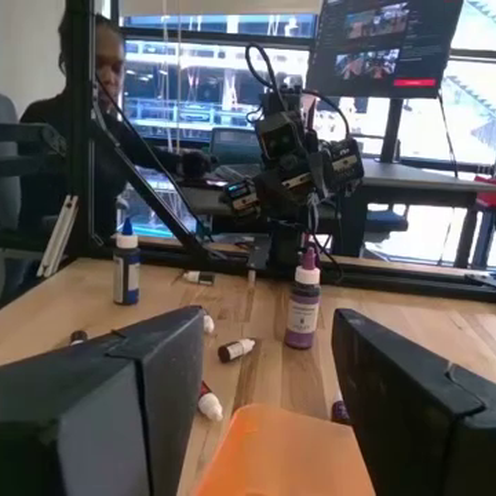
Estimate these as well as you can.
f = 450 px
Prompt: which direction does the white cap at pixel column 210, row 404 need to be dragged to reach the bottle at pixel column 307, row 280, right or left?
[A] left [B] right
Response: [B] right

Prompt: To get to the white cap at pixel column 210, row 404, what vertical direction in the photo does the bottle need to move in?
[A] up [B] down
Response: [B] down

